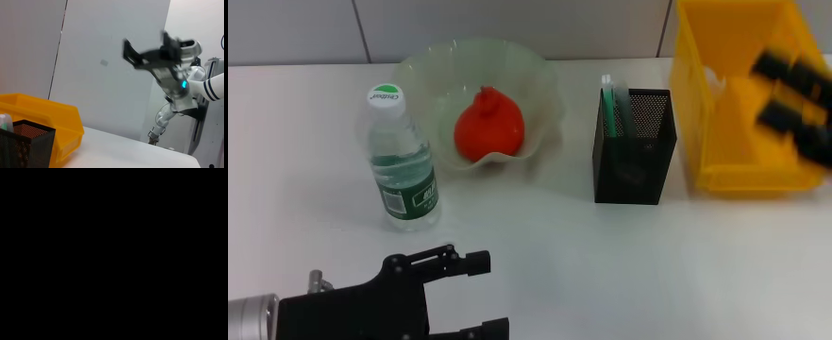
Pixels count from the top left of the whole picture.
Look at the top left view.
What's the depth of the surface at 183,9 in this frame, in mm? 2399 mm.
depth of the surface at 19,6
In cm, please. I'd say 62.2 cm.
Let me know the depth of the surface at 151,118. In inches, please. Roughly 97.7 in from the viewpoint.
